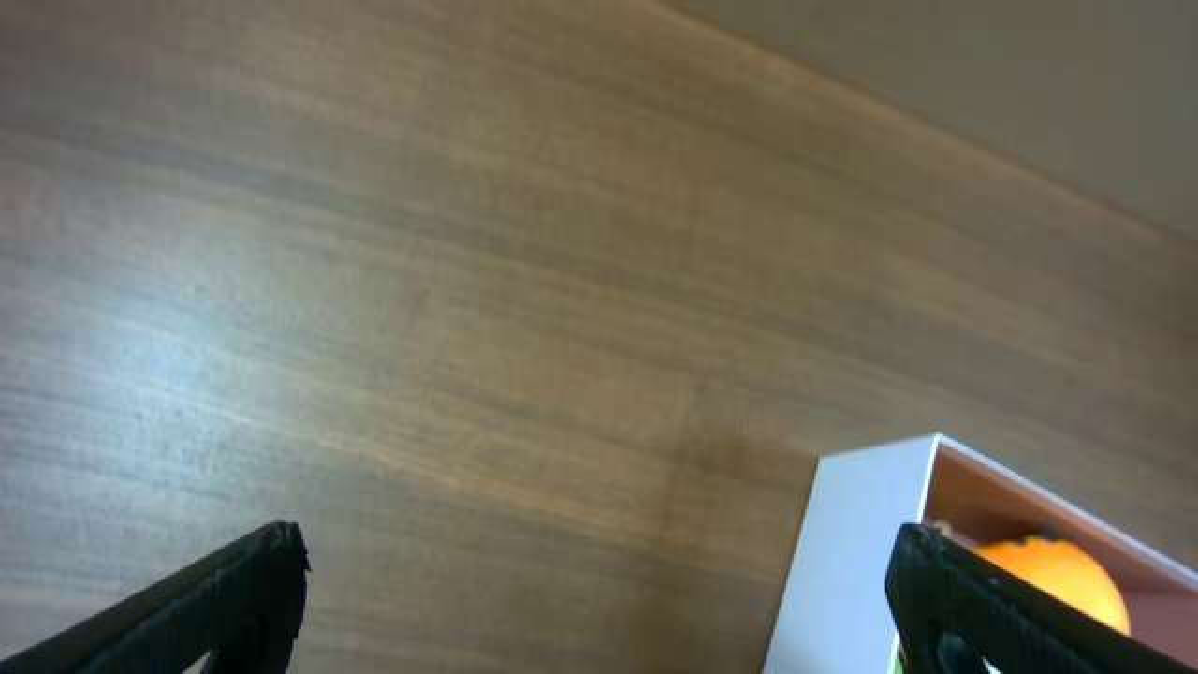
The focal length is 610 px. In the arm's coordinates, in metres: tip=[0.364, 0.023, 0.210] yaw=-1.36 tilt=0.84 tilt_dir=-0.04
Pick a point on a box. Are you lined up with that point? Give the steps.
Box: at (912, 480)
Spot straight below the gripper: (472, 557)
Offset right in the picture: about 0.194 m
Offset up in the picture: about 0.037 m
Picture right, in the arm's axes = (cos(yaw), sin(yaw)) = (cos(-1.36), sin(-1.36)) = (0.209, -0.978)
Picture up, in the arm's axes = (-sin(yaw), cos(yaw)) = (0.978, 0.209)
Move = offset right * picture right + offset up * picture up = 0.194 * (0.209, -0.978) + 0.037 * (0.978, 0.209) = (0.077, -0.182) m
Goal = tip + move = (0.364, 0.023) + (0.077, -0.182) = (0.441, -0.159) m
Length of the move = sqrt(0.077^2 + (-0.182)^2) = 0.198 m
Lined up (within 0.02 m)? 0.198 >= 0.02, so no
